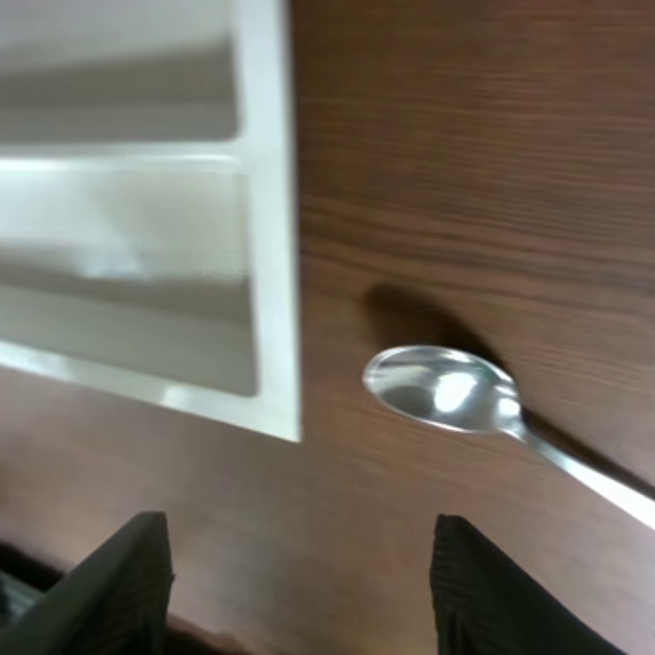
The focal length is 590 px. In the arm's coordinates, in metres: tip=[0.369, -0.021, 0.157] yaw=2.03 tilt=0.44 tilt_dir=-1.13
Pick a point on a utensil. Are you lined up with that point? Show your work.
Utensil: pixel (439, 384)
Where the gripper would land: (477, 258)
Offset right in the image ~ -0.007 m
Offset up in the image ~ -0.053 m
Image right, in the arm's axes = (cos(yaw), sin(yaw)) = (cos(2.03), sin(2.03)) = (-0.443, 0.896)
Image up, in the arm's axes = (-sin(yaw), cos(yaw)) = (-0.896, -0.443)
Move = offset right * image right + offset up * image up = -0.007 * (-0.443, 0.896) + (-0.053) * (-0.896, -0.443) = (0.051, 0.017) m
Target = tip + move = (0.369, -0.021) + (0.051, 0.017) = (0.420, -0.004) m
Length of the move = sqrt(0.051**2 + 0.017**2) = 0.054 m
Lined up (within 0.02 m)? 0.054 >= 0.02, so no
